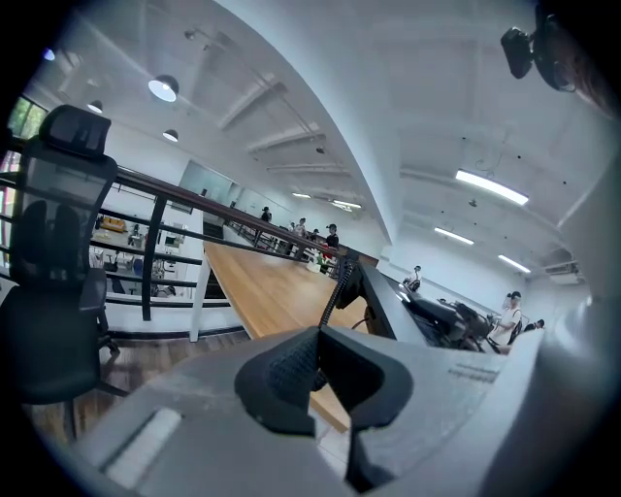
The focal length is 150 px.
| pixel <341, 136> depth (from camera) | 4.3 ft. |
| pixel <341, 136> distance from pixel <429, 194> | 11.6 ft. |
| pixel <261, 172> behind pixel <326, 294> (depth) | 18.3 ft. |
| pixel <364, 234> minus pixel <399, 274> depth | 3.0 ft. |
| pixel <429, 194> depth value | 10.8 ft. |
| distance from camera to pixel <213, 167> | 16.0 ft. |
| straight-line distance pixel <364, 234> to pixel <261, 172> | 18.5 ft. |
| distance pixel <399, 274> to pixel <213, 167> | 27.8 ft. |
